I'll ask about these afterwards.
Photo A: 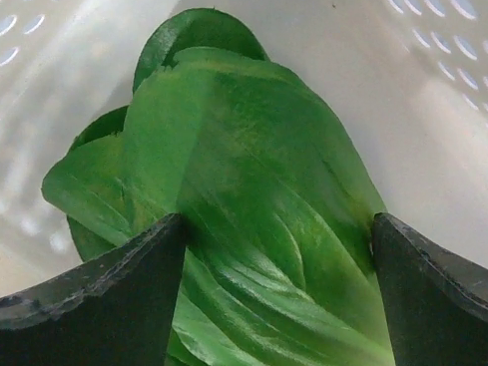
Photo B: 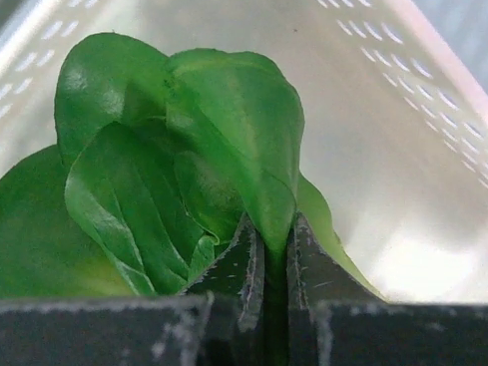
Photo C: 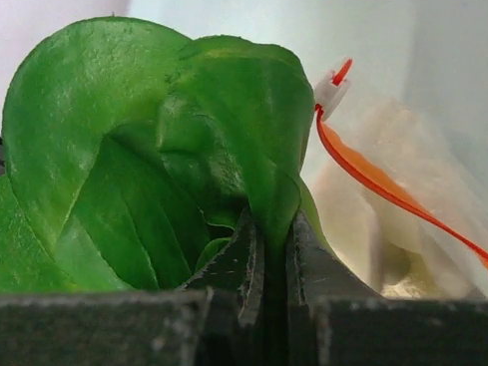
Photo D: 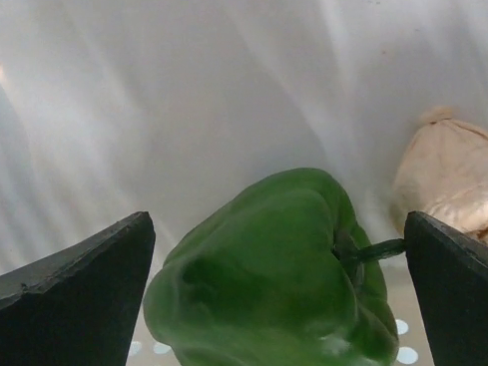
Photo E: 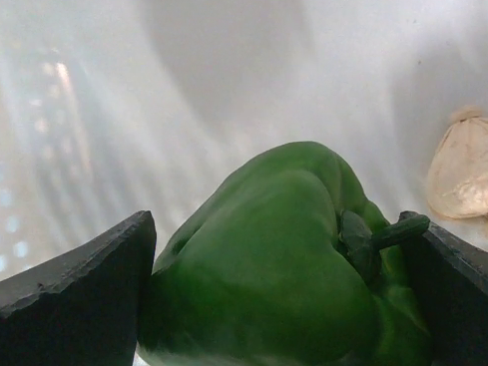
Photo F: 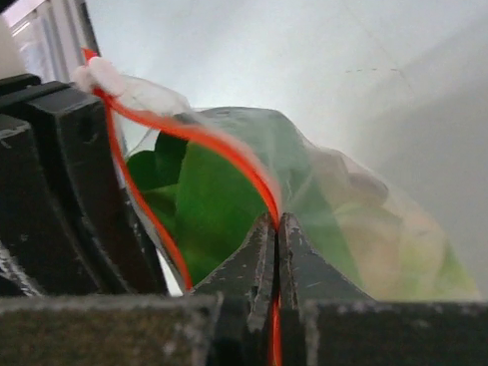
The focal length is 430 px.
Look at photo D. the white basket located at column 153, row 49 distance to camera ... 17.0 cm.
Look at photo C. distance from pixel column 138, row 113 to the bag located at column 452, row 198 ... 25.6 cm.
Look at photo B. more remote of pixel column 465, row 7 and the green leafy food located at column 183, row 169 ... Pixel column 465, row 7.
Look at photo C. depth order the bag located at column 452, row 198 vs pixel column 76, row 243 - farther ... The bag located at column 452, row 198.
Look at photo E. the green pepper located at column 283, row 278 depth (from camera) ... 9.3 cm.
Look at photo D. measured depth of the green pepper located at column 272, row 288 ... 12.7 cm.
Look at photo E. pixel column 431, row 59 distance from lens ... 18.7 cm.
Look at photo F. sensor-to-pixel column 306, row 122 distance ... 42.9 cm.
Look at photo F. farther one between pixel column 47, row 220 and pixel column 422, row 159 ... Pixel column 422, row 159.
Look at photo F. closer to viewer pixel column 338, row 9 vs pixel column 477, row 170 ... Pixel column 477, row 170.
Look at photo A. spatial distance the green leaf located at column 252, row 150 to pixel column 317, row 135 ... 2.1 cm.
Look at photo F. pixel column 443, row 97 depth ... 37.1 cm.
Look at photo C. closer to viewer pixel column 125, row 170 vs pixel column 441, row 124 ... Pixel column 125, row 170.
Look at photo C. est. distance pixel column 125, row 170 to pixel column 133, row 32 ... 3.9 cm.
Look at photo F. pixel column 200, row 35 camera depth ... 52.2 cm.
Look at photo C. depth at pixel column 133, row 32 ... 12.3 cm.
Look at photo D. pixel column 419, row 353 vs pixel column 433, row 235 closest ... Pixel column 433, row 235.
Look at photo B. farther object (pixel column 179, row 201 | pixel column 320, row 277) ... Pixel column 179, row 201.
